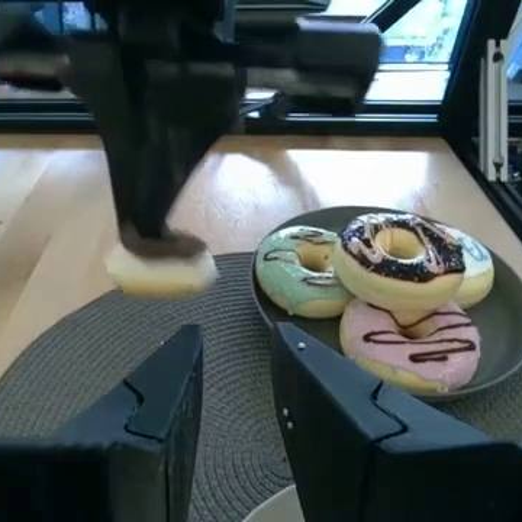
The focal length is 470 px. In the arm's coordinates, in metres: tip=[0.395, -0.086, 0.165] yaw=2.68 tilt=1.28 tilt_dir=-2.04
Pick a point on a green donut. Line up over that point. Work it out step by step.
Green donut: pixel (302, 276)
Going straight down, the gripper lands: below the image
Error right in the image ≈ 0.063 m
Error up in the image ≈ 0.185 m
Image right, in the arm's axes = (cos(yaw), sin(yaw)) = (cos(2.68), sin(2.68)) = (-0.895, 0.445)
Image up, in the arm's axes = (-sin(yaw), cos(yaw)) = (-0.445, -0.895)
Move = error right × image right + error up × image up = 0.063 × (-0.895, 0.445) + 0.185 × (-0.445, -0.895) = (-0.139, -0.138) m
Target = tip + move = (0.395, -0.086) + (-0.139, -0.138) = (0.256, -0.224) m
Distance to move = √((-0.139)² + (-0.138)²) = 0.196 m
Lined up before moving (within 0.02 m)? 0.196 ≥ 0.02, so no
